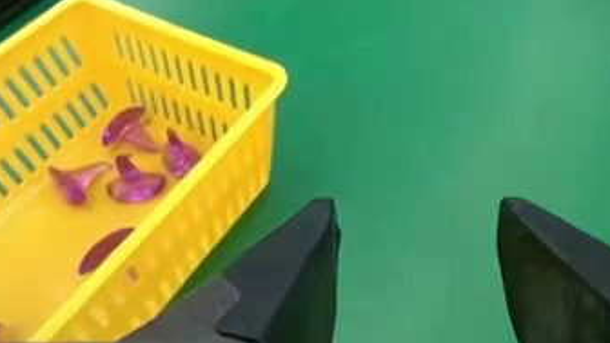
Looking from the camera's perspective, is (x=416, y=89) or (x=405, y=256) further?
(x=416, y=89)

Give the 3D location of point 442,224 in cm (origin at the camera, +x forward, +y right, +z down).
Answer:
(21.7, 5.1, 1.9)

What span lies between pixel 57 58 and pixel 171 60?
0.05 metres

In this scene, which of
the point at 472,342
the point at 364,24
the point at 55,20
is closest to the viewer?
the point at 472,342

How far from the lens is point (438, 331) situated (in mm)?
192

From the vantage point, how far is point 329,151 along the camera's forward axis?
247 millimetres

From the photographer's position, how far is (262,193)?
24.1 cm

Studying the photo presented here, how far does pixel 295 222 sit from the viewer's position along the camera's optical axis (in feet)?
0.32

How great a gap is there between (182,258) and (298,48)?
0.13m

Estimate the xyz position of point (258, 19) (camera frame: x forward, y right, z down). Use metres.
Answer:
(0.312, -0.024, -0.082)

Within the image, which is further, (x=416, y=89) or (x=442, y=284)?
(x=416, y=89)

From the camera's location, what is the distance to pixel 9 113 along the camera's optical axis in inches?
9.87

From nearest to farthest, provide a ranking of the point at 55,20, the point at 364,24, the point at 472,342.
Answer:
the point at 472,342
the point at 55,20
the point at 364,24

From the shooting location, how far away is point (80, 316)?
17.3 centimetres

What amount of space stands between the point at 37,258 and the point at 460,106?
0.18m

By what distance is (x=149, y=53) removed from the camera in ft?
0.80

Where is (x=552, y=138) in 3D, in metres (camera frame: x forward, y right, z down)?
(0.235, 0.103, -0.013)

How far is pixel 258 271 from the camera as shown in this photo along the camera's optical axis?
0.08 metres

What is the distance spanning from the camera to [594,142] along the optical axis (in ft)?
0.76

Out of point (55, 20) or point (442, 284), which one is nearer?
point (442, 284)

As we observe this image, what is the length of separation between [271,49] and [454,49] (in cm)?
9.1

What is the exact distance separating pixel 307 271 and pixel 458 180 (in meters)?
0.16

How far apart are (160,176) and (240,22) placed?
4.02 inches
